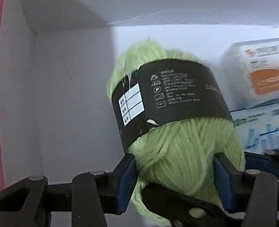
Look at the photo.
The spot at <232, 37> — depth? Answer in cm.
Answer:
26.0
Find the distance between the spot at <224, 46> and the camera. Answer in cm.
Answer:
25.6
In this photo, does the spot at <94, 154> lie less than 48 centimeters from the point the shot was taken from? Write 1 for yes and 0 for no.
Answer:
1
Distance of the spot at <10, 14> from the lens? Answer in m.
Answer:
0.148
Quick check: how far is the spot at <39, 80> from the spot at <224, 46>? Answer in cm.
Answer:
17.0
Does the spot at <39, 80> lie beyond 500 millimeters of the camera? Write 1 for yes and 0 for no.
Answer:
0
